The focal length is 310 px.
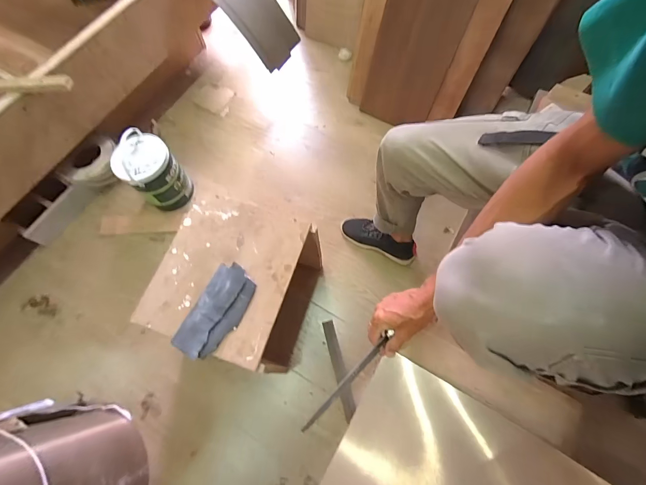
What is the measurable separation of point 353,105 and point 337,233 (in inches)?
24.50

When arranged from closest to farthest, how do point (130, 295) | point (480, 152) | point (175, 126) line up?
point (480, 152), point (130, 295), point (175, 126)

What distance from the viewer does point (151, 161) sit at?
0.97m

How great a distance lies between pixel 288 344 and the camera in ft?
3.20

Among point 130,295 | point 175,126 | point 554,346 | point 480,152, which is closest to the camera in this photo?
point 554,346

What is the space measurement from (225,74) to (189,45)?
0.661 ft

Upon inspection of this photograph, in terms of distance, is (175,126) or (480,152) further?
(175,126)

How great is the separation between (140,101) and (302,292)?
3.347ft

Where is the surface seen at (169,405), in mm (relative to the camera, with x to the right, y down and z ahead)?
(-459, 487, 913)

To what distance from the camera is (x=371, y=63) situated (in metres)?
1.18

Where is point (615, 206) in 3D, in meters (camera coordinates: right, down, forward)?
(0.355, -0.044, 0.372)

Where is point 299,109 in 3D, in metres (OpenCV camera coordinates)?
(-0.103, -0.594, 1.370)

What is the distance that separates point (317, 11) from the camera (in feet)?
4.95

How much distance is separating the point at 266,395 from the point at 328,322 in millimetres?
283

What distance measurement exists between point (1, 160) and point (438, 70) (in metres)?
1.47

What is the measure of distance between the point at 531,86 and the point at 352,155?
2.474 feet

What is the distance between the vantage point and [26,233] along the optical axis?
1.02 meters

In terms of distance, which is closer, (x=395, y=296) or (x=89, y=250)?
(x=395, y=296)

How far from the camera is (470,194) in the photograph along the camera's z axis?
0.54 meters

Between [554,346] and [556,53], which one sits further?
[556,53]

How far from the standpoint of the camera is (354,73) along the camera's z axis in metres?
1.25

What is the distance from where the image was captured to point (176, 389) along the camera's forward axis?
0.93m

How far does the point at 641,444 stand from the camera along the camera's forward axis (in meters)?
0.48
